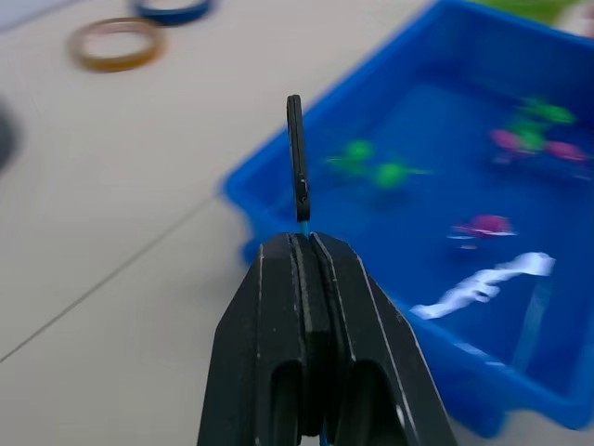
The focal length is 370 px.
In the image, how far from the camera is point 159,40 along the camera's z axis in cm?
44.8

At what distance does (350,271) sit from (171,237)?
0.23 m

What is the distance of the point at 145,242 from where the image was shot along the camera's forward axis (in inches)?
10.85

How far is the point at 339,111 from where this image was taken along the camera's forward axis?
0.25 metres

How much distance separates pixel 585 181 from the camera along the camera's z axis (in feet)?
0.91

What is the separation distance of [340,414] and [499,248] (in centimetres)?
22.4

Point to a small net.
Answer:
[295, 150]

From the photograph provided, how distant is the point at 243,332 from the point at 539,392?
0.13m

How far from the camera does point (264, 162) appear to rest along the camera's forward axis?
0.21 meters

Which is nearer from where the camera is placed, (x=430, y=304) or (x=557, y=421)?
(x=557, y=421)

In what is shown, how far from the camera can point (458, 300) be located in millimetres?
222

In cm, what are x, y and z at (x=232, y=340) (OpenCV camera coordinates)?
(-1.1, 2.0, 6.1)

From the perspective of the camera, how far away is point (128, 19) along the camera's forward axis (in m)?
0.46

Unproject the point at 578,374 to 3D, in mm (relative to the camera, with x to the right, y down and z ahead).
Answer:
(111, 59, 141)

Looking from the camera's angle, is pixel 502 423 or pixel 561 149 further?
pixel 561 149

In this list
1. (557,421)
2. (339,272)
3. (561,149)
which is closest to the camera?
(339,272)

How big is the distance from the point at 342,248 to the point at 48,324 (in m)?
0.25

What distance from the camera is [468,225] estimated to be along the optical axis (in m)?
0.25
